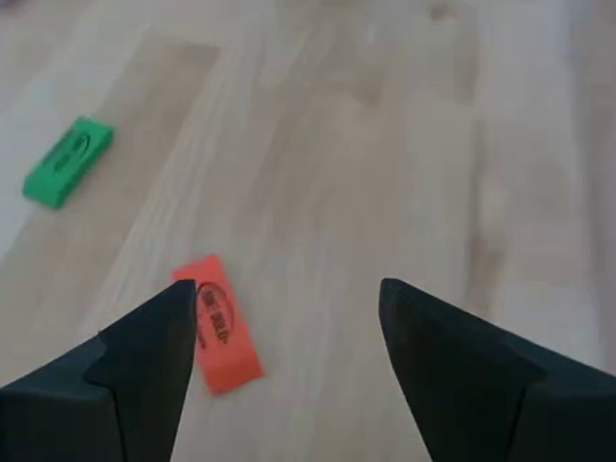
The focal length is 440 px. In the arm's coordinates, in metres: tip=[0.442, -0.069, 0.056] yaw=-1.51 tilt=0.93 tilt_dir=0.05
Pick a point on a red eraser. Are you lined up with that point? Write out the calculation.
Red eraser: pixel (214, 340)
Spot straight below the gripper: (278, 364)
Error right in the image ≈ -0.024 m
Error up in the image ≈ 0.007 m
Image right, in the arm's axes = (cos(yaw), sin(yaw)) = (cos(-1.51), sin(-1.51)) = (0.061, -0.998)
Image up, in the arm's axes = (-sin(yaw), cos(yaw)) = (0.998, 0.061)
Move = error right · image right + error up · image up = -0.024 · (0.061, -0.998) + 0.007 · (0.998, 0.061) = (0.006, 0.024) m
New position = tip + move = (0.442, -0.069) + (0.006, 0.024) = (0.448, -0.045) m
Length of the move = √(0.006² + 0.024²) = 0.025 m
Lined up (within 0.02 m)? 0.025 ≥ 0.02, so no
